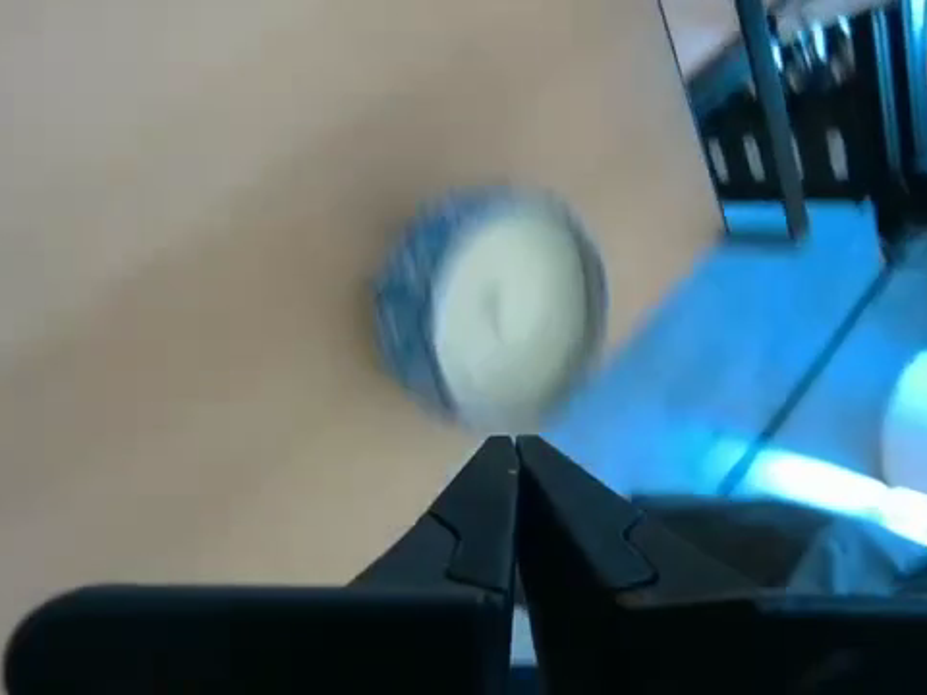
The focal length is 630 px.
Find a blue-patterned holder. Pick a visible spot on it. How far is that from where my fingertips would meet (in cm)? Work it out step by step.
Where the fingertips would meet: at (509, 463), depth ≈ 11.0 cm
Blue-patterned holder: at (404, 325), depth ≈ 16.1 cm
Forward = object depth − fingertip depth = 16.1 − 11.0 = 5.1 cm
Right of the fingertips ≈ -2.2 cm
Down from the fingertips ≈ -2.6 cm
Distance = √(forward² + right² + down²) = √(5.1² + (-2.2)² + (-2.6)²) = 6.1 cm
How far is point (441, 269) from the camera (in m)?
0.152
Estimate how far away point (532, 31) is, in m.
0.183
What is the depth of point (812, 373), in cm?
234.5
